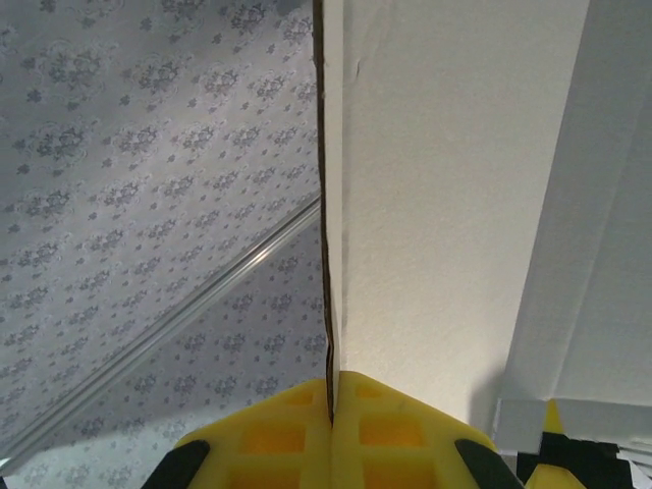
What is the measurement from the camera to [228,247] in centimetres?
83.0

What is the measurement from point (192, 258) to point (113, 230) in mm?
204

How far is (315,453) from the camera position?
61 mm

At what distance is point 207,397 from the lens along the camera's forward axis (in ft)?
2.657

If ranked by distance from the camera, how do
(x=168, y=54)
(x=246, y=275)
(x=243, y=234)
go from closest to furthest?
(x=168, y=54) → (x=243, y=234) → (x=246, y=275)

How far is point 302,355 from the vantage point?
822 mm

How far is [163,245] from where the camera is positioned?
26.76 inches

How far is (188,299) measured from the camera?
2.821ft

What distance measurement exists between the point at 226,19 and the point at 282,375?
2.086ft

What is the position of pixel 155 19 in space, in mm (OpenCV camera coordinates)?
(-178, -233, 407)

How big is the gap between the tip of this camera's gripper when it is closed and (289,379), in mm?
756

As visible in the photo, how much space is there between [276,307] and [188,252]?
0.743ft

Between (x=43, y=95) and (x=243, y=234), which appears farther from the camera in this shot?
(x=243, y=234)

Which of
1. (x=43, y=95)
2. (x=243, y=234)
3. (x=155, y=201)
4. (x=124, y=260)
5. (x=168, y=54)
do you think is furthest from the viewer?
(x=243, y=234)

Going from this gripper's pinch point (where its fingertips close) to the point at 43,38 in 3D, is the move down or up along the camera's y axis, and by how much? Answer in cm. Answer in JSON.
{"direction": "up", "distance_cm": 22.2}

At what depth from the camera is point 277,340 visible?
2.750 feet

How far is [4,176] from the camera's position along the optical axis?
419 mm

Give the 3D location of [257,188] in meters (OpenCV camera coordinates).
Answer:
(-0.132, -0.105, 0.749)

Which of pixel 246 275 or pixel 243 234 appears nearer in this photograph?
pixel 243 234

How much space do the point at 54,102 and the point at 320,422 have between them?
0.464 meters

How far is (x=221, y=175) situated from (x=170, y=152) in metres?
0.117

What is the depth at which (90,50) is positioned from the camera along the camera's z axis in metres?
0.387

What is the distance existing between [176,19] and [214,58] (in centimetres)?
6.8

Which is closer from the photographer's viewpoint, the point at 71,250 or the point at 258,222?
the point at 71,250

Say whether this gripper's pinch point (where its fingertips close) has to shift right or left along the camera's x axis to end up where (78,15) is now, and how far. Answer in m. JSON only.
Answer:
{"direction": "left", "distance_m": 0.229}

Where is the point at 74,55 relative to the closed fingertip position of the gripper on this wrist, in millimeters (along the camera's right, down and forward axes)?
(-246, -219, 288)

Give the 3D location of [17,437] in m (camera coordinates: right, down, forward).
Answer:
(-0.623, 0.388, 0.795)
